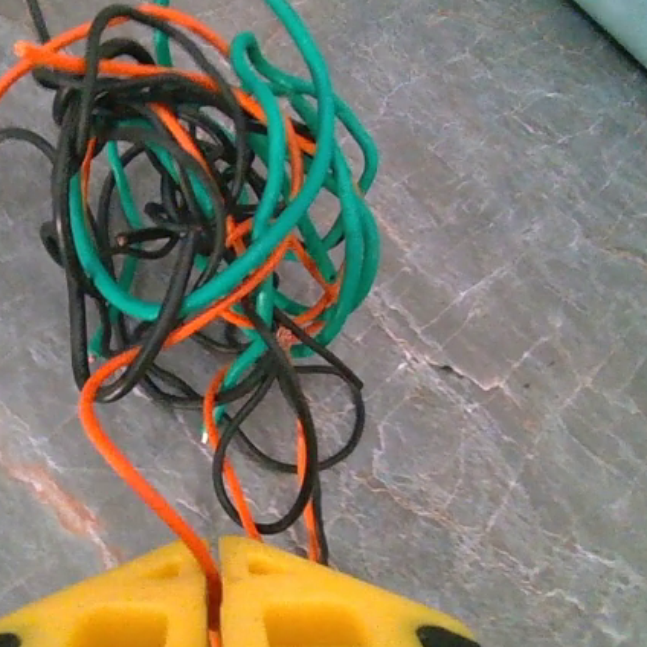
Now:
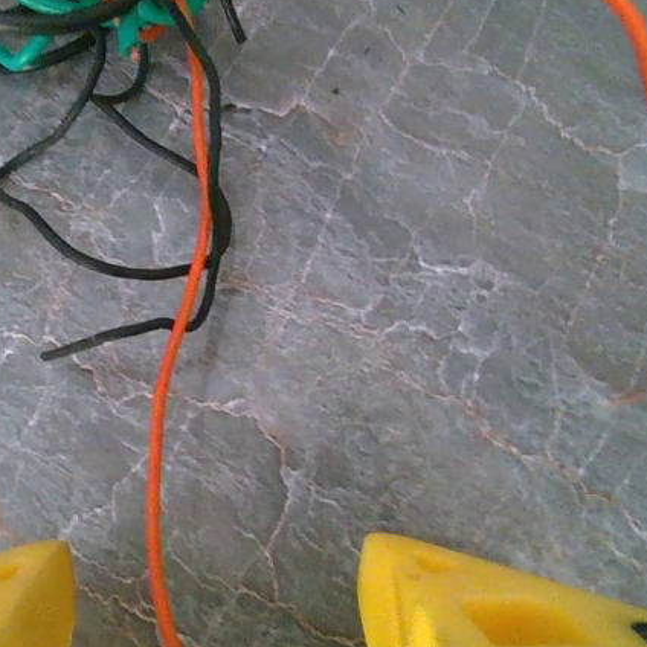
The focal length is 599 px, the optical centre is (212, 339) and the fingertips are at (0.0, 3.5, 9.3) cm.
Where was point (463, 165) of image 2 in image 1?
[613, 478]
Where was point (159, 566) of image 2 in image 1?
out of view
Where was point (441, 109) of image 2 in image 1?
[601, 428]
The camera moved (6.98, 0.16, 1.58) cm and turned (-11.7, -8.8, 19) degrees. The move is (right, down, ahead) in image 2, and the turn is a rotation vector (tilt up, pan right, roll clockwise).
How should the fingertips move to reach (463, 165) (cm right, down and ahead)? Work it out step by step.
In image 1: (613, 478)
Lens distortion: small
Without the rotation = (613, 478) rotated by (11.7, 8.8, -19) degrees = (766, 194)
Shift in x = 766 - 463 = 303 px
Pixels from centre = 766 - 212 = 554 px
Depth = (focal length · move right - pixels from centre · move ahead) / shift = (599 · 6.98 - 554 · 1.58) / 303 = (4181.02 - 875.32) / 303 = 3305.7 / 303 = 10.9 cm
Right of the camera = (x - centre x) · depth / focal length = (463 - 212) · 10.9 / 599 = 4.6 cm
Down from the camera = (y - centre y) · depth / focal length = (165 - 339) · 10.9 / 599 = -3.2 cm
Offset = (right, down, depth) - fingertips = (4.6, -3.2, 10.9) - (0.0, 3.5, 9.3) = (4.6, -6.7, 1.6) cm
Would the fingertips close on that exact spot? no
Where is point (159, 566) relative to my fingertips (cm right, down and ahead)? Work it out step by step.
In image 1: out of view, so can't triangulate
Estimated depth ≈ 9.9 cm
Right of the camera = (x - centre x) · depth / focal length = (159 - 212) · 9.9 / 599 = -0.9 cm
Down from the camera = (y - centre y) · depth / focal length = (566 - 339) · 9.9 / 599 = 3.8 cm
Offset = (right, down, depth) - fingertips = (-0.9, 3.8, 9.9) - (0.0, 3.5, 9.3) = (-0.9, 0.3, 0.6) cm
Would the fingertips close on that exact spot? yes
